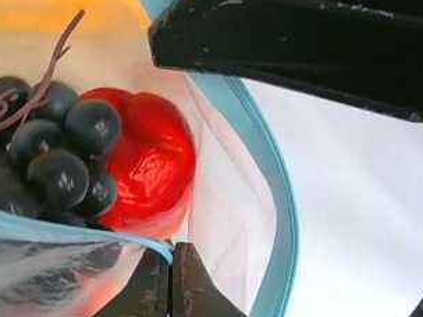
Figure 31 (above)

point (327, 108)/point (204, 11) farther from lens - point (327, 108)
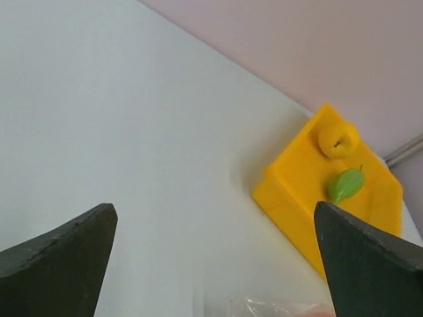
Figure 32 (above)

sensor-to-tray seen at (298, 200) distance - 43 cm
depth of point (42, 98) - 35 cm
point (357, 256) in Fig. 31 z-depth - 34 cm
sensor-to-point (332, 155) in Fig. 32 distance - 68 cm
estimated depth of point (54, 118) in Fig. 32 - 34 cm
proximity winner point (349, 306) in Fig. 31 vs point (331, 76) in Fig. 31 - point (331, 76) in Fig. 31
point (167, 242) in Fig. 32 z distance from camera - 35 cm
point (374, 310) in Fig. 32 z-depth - 9 cm
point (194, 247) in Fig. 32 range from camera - 36 cm
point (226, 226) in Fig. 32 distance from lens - 41 cm
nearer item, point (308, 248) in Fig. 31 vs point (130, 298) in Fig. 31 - point (130, 298) in Fig. 31
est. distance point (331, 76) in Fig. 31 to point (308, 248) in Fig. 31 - 22 cm
